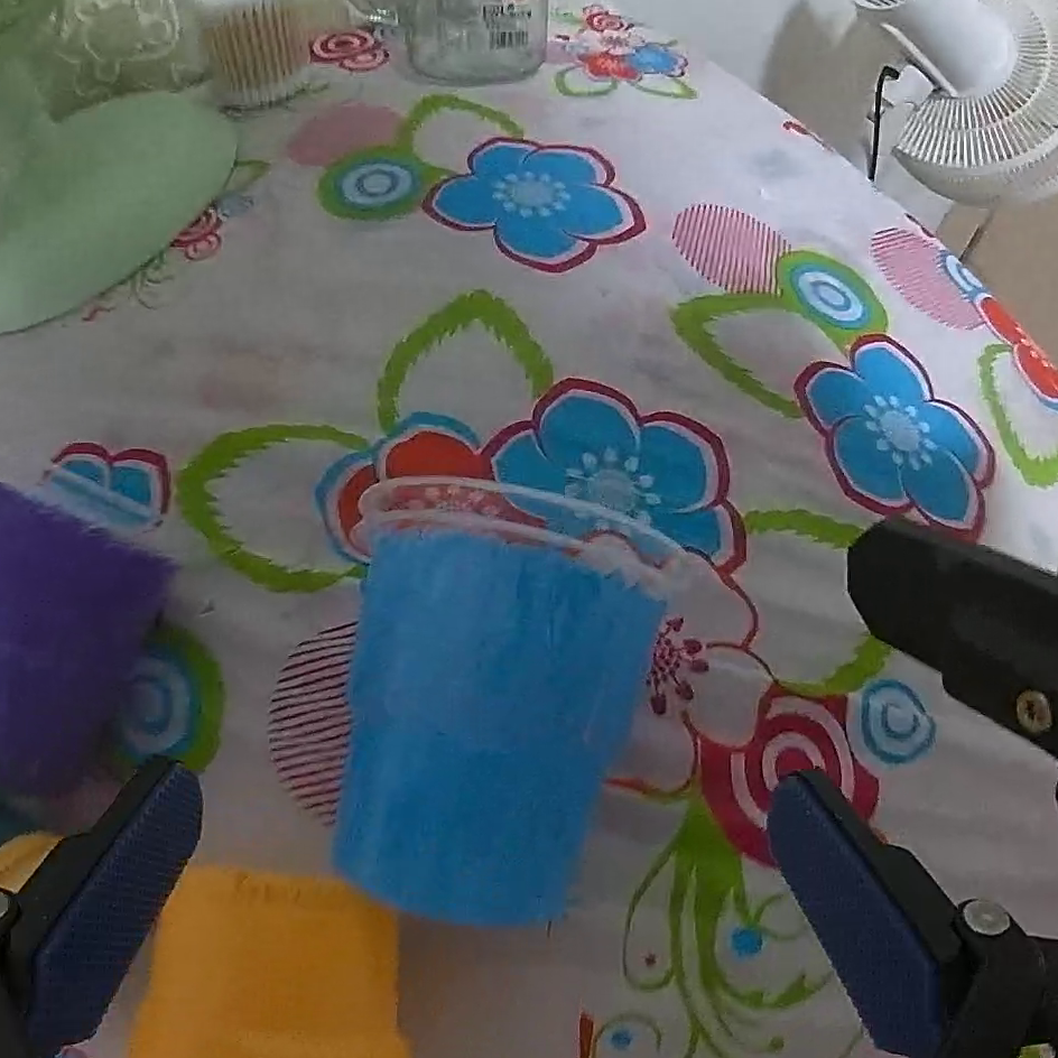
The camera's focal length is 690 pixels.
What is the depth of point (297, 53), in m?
0.294
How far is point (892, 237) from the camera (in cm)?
25.5
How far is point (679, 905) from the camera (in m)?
0.159
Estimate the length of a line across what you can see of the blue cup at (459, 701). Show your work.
True span ~ 5.9 cm
Edge pixels: (347, 690), (634, 720)
Apparent span = sqrt((634 - 347)**2 + (720 - 690)**2) = 289 px
